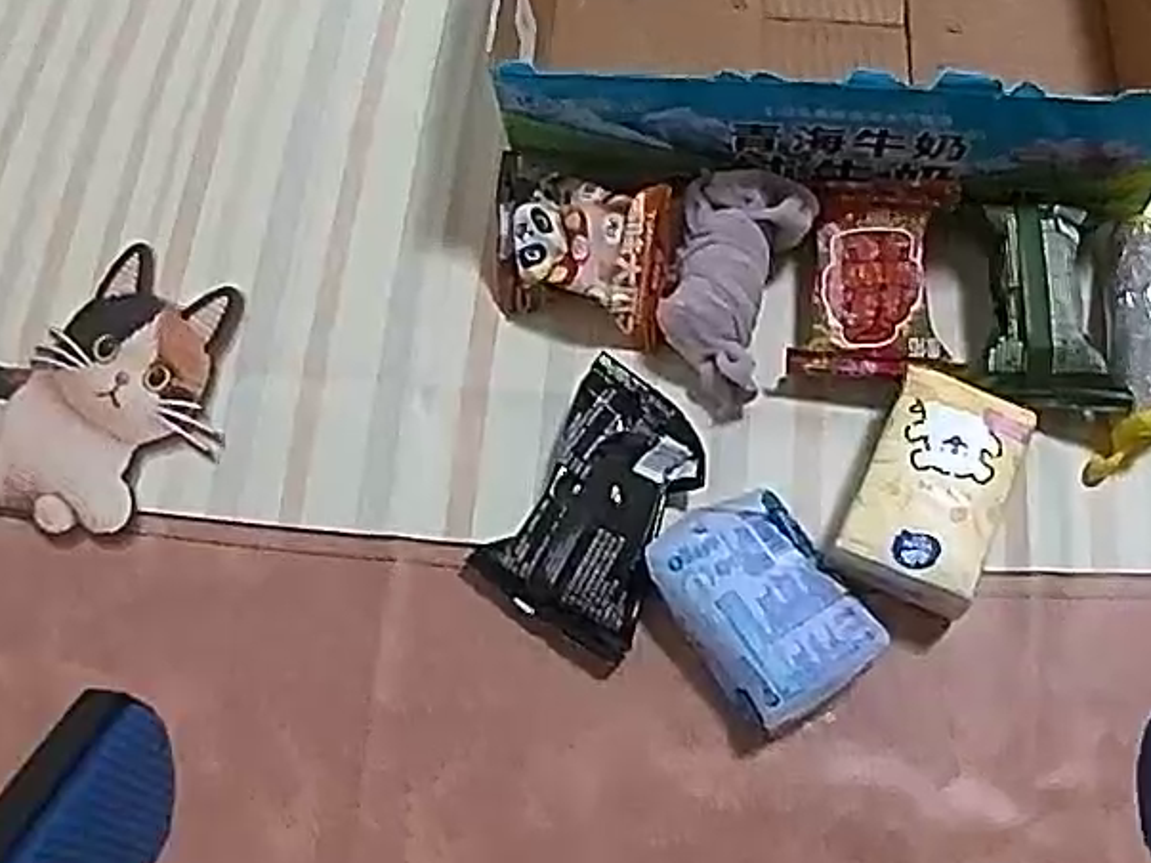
To group a napkin with the blue pack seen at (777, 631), which side of the photo, left or right, should it be placed on?
right
Would someone who claims the blue pack lies left of the image centre be mistaken?
yes
